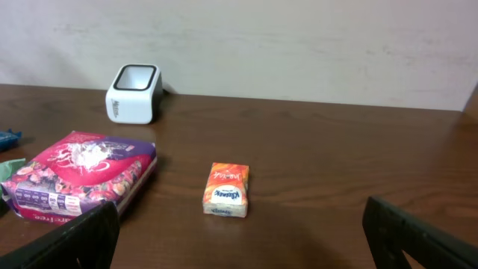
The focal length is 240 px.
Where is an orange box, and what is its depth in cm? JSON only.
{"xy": [225, 199], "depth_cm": 28.6}
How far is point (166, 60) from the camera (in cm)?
56.9
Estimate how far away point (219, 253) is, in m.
0.26
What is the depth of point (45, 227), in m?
0.28
